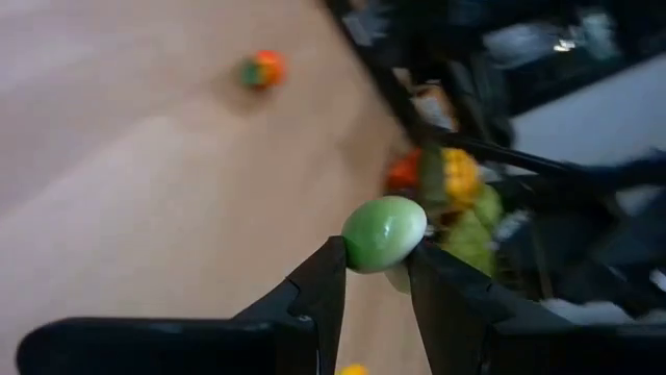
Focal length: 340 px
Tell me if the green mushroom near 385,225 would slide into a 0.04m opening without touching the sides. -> yes
